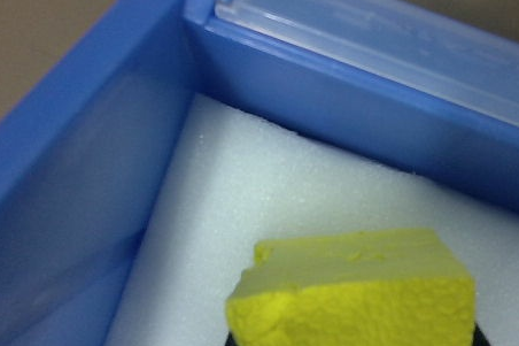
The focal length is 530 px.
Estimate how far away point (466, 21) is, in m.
0.21
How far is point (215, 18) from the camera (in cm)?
14.5
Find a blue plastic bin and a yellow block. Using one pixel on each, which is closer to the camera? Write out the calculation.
Blue plastic bin: at (393, 83), depth ≈ 14.4 cm
Yellow block: at (353, 324), depth ≈ 12.4 cm
Compare the depths: 12.4 < 14.4
Answer: yellow block
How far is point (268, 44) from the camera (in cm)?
14.5
